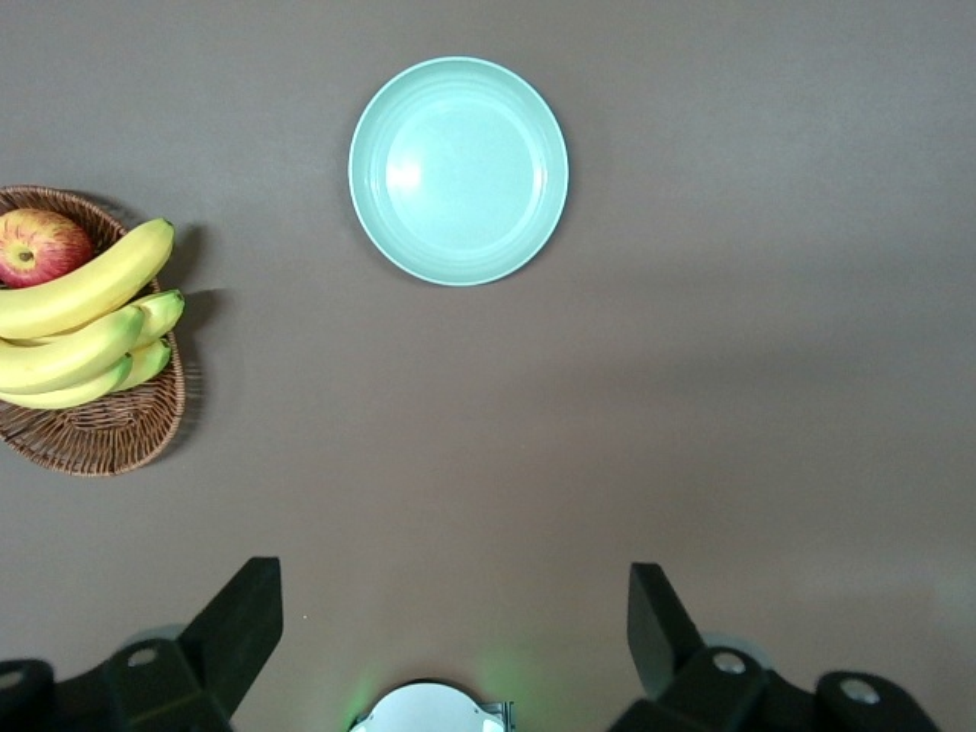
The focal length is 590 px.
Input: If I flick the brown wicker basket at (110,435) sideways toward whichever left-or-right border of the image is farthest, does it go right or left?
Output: Right
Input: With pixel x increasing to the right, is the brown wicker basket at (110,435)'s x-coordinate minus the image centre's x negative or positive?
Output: Negative
